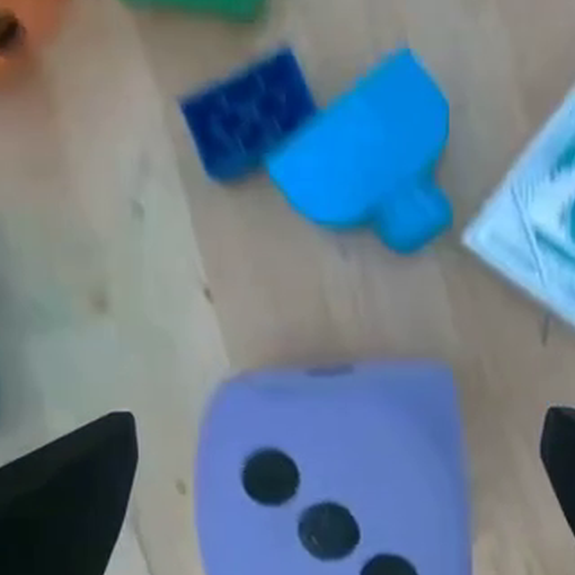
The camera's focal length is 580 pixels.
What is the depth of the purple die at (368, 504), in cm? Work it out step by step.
Actual size ≈ 7.6 cm
Edges: (198, 512), (467, 500)
Size in the image = √((467 − 198)² + (512 − 500)²) = 269 px
Distance = focal length × actual size / size in the image = 580 × 7.6 / 269 = 16.4 cm
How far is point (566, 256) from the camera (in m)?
0.20
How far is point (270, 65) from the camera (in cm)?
21.6
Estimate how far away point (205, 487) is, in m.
0.17
